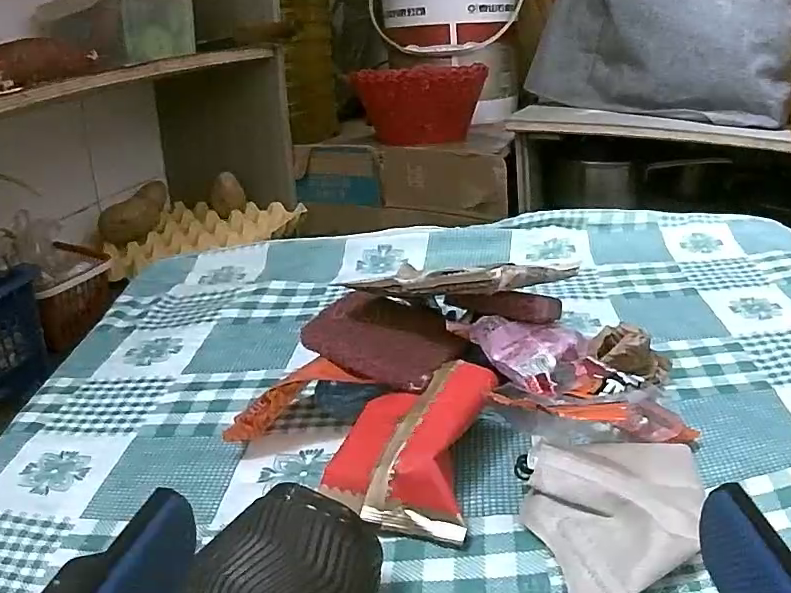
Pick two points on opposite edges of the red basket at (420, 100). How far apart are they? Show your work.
Actual size ≈ 18.7 cm
Edges: (361, 105), (476, 105)
Size in the image = 476 - 361 = 115 px
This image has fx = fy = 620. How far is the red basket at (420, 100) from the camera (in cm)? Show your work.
Distance from the camera = focal length * actual size / size in the image = 620 * 18.7 / 115 = 100.8 cm
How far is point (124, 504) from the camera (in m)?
0.286
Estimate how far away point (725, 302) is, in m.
0.465
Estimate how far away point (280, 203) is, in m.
0.964
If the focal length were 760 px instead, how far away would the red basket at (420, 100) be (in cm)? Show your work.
Distance from the camera = focal length * actual size / size in the image = 760 * 18.7 / 115 = 123.6 cm
